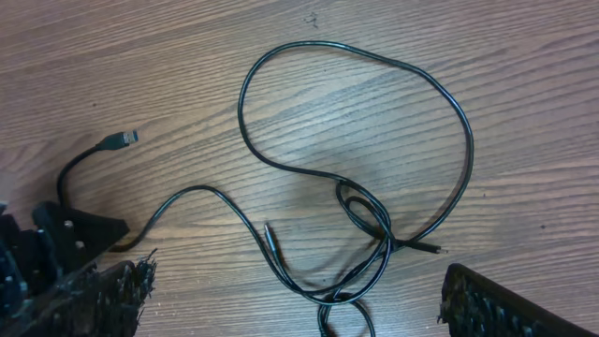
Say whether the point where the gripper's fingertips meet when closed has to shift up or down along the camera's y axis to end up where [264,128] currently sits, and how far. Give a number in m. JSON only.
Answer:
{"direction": "up", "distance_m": 0.075}

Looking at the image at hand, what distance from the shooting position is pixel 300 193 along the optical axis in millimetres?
316

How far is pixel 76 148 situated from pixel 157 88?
0.120 metres

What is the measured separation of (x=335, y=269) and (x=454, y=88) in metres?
0.217

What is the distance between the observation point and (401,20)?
0.991 ft

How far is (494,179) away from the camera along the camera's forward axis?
29.4 centimetres

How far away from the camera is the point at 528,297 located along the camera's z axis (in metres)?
0.292

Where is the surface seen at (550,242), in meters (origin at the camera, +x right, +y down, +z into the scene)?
(0.244, 0.073, 0.289)

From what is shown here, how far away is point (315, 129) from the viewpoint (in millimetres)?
313

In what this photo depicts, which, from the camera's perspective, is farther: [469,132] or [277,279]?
[277,279]

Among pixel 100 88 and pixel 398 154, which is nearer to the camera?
pixel 398 154

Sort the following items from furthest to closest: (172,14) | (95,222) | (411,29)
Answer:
(172,14), (411,29), (95,222)

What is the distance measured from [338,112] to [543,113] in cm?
19.6

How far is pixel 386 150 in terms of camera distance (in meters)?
0.306

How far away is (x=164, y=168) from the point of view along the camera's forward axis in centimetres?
33.3

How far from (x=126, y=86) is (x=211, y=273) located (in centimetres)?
22.8

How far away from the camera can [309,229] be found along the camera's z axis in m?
0.316

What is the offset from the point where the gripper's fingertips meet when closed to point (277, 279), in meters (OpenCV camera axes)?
(-0.020, 0.084, 0.225)

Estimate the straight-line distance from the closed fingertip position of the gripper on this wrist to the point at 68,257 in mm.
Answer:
228

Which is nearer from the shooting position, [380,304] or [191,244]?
[380,304]

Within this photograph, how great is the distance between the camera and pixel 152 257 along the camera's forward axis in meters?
0.336

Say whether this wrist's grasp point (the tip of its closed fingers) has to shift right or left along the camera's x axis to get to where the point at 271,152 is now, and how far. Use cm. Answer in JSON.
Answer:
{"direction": "left", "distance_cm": 2.6}

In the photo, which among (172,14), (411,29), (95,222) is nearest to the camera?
(95,222)

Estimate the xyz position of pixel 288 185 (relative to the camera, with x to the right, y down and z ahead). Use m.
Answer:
(-0.009, 0.020, 0.317)

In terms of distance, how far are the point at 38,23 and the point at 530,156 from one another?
1.805 ft

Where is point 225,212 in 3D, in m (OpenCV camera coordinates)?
(-0.077, 0.049, 0.326)

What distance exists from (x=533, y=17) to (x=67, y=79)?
1.623 feet
